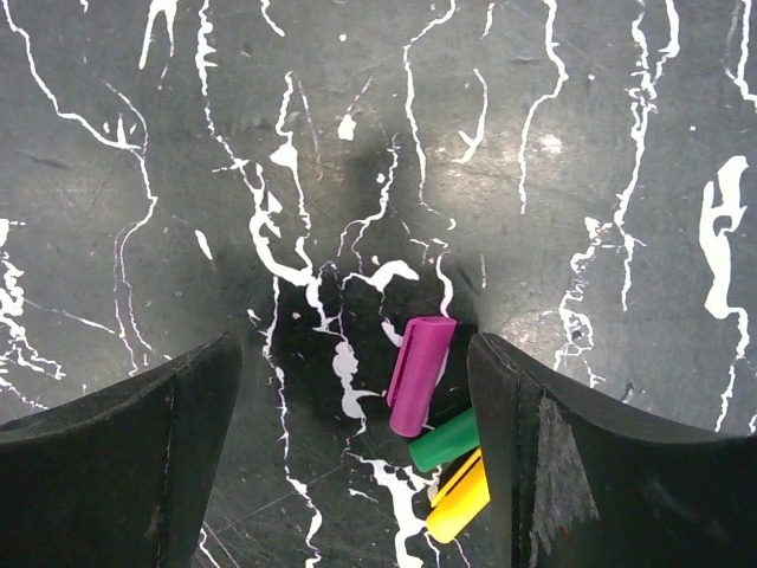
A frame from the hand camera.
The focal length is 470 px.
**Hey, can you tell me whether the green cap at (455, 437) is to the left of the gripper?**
Nope

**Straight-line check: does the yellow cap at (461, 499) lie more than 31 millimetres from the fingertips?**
Yep

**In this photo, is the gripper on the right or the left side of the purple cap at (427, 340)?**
Left

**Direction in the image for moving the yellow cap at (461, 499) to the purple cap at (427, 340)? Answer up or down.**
Up

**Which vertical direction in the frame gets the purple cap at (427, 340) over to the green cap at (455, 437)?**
Down

